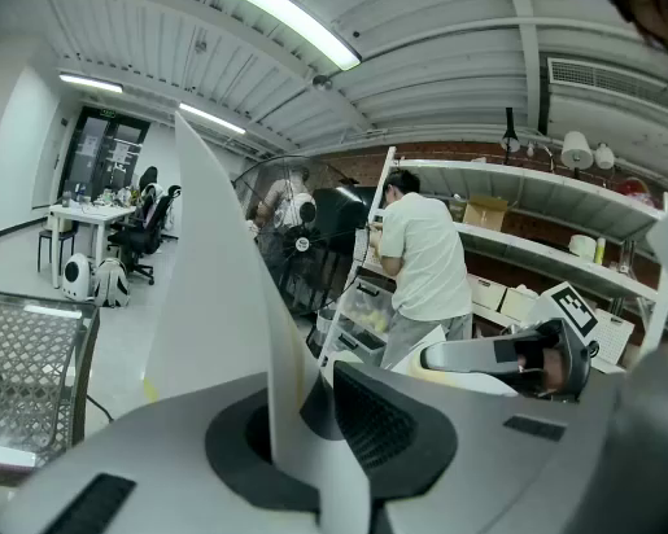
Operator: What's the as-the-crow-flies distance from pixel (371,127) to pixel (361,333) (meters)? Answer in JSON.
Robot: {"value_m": 2.82}
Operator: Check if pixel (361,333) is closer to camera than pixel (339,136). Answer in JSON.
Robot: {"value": true}
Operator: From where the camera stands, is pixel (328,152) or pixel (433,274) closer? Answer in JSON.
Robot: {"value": "pixel (433,274)"}
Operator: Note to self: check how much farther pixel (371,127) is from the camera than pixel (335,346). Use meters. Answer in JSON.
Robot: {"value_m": 0.81}
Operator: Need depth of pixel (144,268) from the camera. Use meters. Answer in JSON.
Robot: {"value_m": 1.96}
